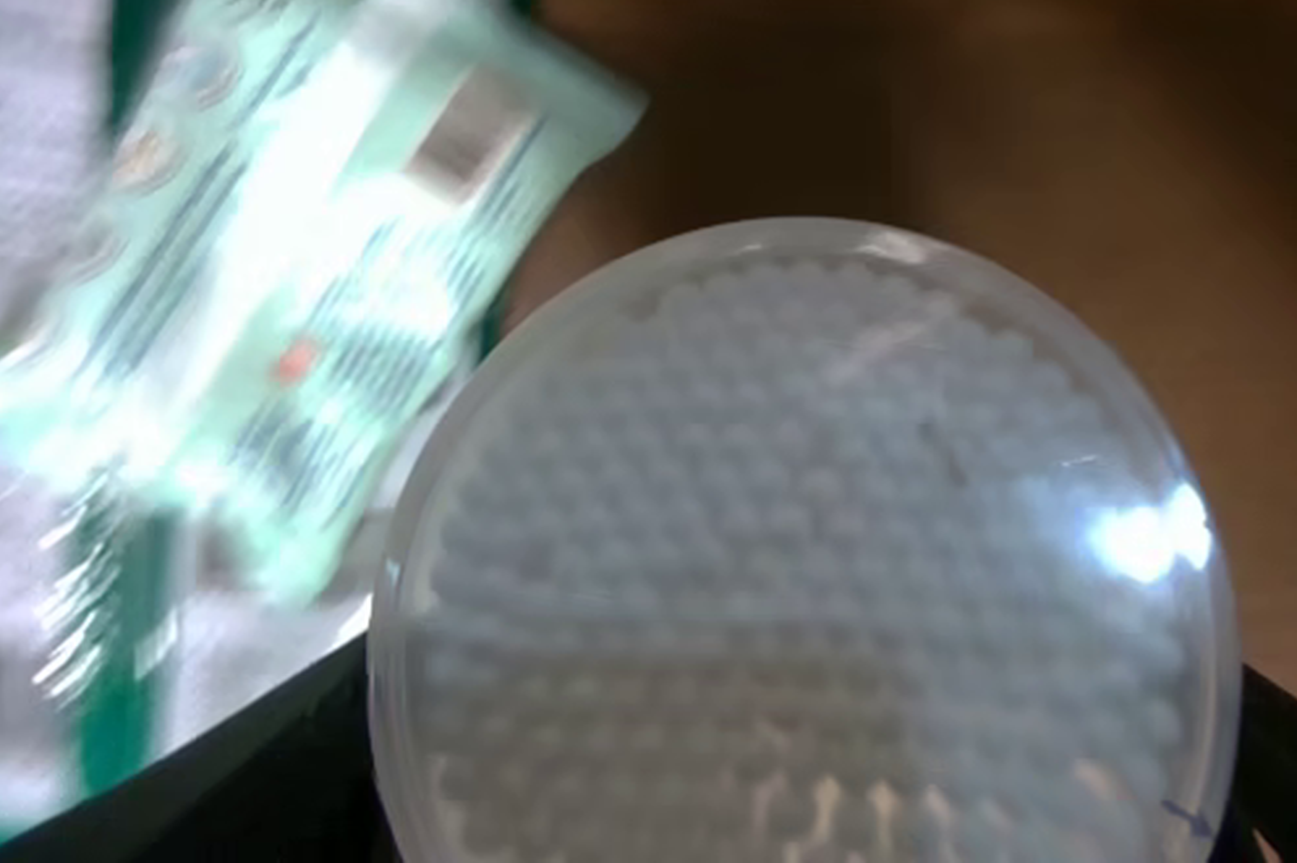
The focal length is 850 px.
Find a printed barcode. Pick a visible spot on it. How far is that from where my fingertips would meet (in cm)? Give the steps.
Where the fingertips would meet: at (772, 700), depth: about 9.5 cm
Printed barcode: at (471, 142), depth: about 17.4 cm
Ahead = object depth - fingertip depth = 17.4 - 9.5 = 7.9 cm
Right of the fingertips: about -6.2 cm
Down from the fingertips: about -8.6 cm
Total distance = sqrt(ahead^2 + right^2 + down^2) = sqrt(7.9^2 + (-6.2)^2 + (-8.6)^2) = 13.2 cm
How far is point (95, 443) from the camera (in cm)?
15.9
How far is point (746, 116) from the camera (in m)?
0.205
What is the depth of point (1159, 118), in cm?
21.4
